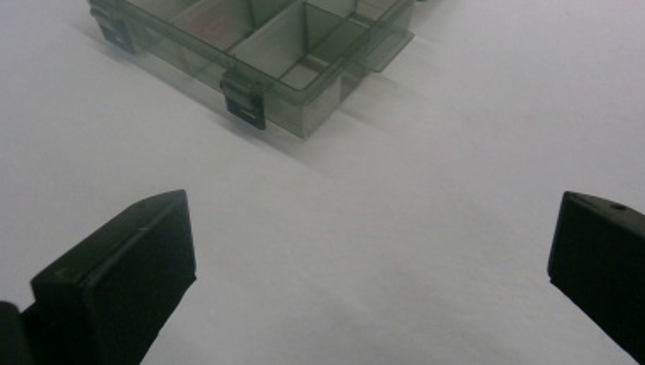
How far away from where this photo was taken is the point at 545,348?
15.6 centimetres

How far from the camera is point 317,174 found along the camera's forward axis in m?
0.206

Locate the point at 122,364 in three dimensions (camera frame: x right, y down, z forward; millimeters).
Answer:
(-35, 32, 65)

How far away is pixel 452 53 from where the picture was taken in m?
0.260

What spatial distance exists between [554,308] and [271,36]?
0.673 feet

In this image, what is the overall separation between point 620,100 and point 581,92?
24 millimetres

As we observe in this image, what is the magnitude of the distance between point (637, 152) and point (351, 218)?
0.582 feet

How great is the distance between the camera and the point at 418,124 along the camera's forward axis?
22.5 cm

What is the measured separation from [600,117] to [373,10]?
0.173 m

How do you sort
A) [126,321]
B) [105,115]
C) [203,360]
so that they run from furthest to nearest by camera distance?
[105,115]
[203,360]
[126,321]

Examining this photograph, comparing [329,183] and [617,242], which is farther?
[329,183]

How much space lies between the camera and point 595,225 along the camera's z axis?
3.01 inches

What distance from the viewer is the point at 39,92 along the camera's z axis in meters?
0.244

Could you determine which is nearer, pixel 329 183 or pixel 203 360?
pixel 203 360

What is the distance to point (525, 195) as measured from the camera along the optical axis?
7.77 inches

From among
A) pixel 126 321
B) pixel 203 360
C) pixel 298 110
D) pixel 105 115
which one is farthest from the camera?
pixel 105 115

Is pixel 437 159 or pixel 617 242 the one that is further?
pixel 437 159

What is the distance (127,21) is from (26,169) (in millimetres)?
108

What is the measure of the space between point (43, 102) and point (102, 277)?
0.782 feet

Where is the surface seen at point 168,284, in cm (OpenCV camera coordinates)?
(-3.3, 2.2, 8.0)

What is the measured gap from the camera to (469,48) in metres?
0.263

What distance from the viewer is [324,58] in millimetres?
251

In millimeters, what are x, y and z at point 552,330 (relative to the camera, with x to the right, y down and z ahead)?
(103, 66, 159)
